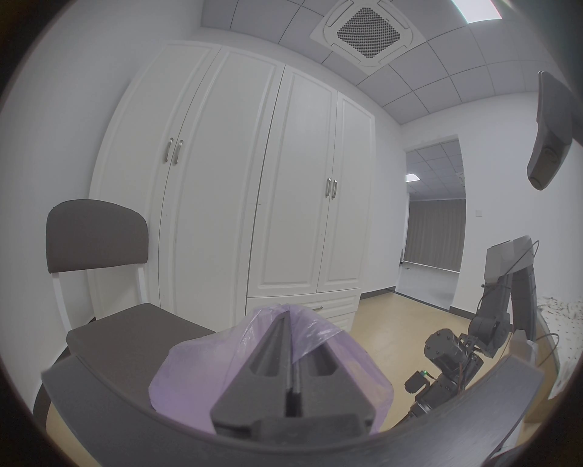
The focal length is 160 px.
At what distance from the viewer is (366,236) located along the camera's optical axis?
1.020 metres

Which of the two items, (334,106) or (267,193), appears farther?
(334,106)

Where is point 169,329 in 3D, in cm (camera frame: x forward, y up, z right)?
(36.2, -29.4, -37.7)

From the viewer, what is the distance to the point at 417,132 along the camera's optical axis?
1862mm

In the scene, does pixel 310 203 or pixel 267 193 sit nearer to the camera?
pixel 267 193

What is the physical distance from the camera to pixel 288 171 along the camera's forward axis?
29.18 inches

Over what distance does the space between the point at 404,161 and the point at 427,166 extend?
2045 millimetres

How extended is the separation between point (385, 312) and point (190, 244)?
6.442ft

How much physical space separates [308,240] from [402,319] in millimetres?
1501

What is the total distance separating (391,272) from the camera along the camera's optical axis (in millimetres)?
2191

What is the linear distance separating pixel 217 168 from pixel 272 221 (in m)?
0.340

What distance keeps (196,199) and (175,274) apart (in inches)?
12.81

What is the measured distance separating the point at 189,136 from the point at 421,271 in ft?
19.971

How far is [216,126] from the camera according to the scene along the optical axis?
22.70 inches

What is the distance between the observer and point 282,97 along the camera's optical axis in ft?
2.258

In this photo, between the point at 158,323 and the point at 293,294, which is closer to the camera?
the point at 158,323

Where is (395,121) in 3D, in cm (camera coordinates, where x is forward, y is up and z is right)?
(208.9, 200.6, 185.1)

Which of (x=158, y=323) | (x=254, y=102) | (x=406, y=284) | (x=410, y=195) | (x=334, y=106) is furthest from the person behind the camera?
(x=410, y=195)

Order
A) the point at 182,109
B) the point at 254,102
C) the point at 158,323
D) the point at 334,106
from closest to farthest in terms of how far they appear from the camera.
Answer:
1. the point at 158,323
2. the point at 182,109
3. the point at 254,102
4. the point at 334,106

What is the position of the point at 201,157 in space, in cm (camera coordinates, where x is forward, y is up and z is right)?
(57.0, 32.3, -37.8)

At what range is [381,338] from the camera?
3.446ft

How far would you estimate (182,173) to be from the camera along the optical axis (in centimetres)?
54.4

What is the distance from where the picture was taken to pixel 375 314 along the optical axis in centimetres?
147.7
